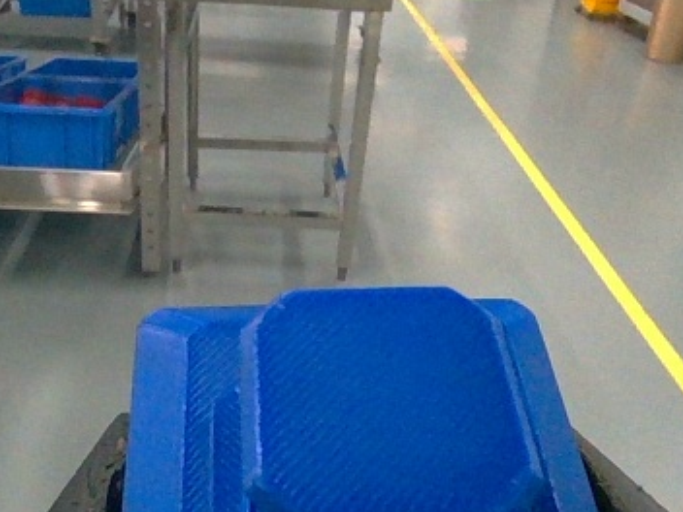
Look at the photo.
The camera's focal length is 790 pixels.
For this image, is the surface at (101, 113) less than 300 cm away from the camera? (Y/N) Y.
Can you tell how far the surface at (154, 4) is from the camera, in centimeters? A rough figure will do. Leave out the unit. 177
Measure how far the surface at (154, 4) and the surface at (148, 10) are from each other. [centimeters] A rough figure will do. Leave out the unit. 2
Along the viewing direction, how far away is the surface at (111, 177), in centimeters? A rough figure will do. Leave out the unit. 183
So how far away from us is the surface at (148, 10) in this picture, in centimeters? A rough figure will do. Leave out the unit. 176
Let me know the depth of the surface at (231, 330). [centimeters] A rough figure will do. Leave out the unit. 8
